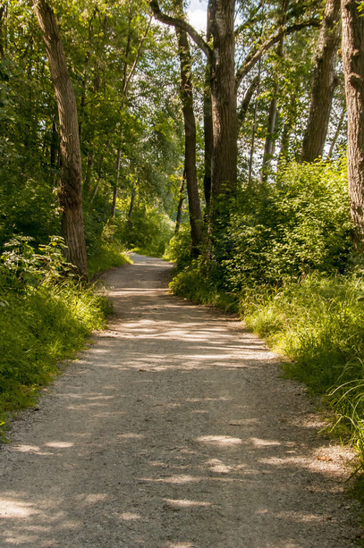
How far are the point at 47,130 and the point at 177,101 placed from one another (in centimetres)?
488

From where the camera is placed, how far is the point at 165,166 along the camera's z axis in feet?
110

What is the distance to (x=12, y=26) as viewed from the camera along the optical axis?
16.1 m

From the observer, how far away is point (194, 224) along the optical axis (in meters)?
19.2

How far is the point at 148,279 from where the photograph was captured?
2066 centimetres

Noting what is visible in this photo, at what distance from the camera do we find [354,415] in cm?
483

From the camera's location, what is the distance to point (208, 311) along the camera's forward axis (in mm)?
12541

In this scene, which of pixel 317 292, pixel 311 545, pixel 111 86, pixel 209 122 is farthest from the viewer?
pixel 111 86

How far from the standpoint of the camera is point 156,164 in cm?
3308

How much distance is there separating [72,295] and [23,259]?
1.06 metres

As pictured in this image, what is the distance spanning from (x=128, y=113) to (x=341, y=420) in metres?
21.8

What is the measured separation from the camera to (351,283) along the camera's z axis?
27.3 ft

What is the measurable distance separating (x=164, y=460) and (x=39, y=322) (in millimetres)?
3774

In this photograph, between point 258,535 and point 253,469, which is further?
point 253,469

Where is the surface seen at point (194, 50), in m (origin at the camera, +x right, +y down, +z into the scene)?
(0.44, -7.94, 19.15)

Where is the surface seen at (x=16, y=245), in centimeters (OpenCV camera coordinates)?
(-307, -54, 1003)

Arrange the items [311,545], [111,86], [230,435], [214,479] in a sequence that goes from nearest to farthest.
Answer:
[311,545], [214,479], [230,435], [111,86]

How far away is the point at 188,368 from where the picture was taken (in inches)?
290

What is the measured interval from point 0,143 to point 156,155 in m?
27.4

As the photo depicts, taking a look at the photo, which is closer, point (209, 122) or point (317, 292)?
point (317, 292)

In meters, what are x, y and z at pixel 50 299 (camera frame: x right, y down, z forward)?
(-2.12, 0.40, 8.80)

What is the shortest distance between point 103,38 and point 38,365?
16.4 meters

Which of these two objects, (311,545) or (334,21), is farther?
(334,21)
